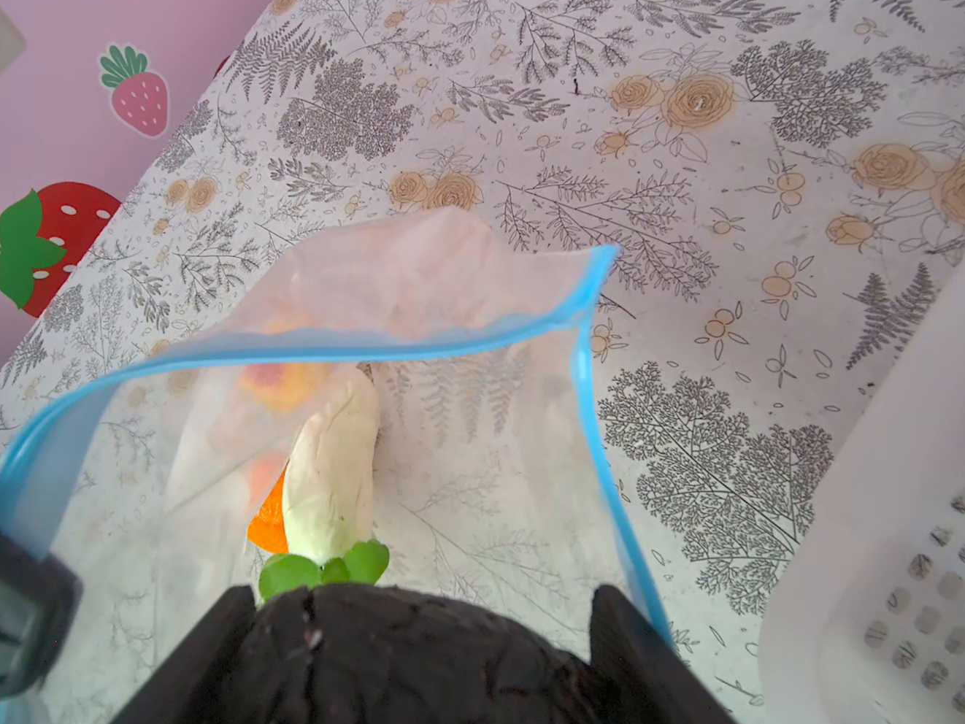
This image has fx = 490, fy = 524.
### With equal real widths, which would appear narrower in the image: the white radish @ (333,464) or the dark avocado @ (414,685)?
the white radish

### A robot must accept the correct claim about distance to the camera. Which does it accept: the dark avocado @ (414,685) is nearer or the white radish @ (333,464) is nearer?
the dark avocado is nearer

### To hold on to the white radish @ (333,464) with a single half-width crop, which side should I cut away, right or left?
right

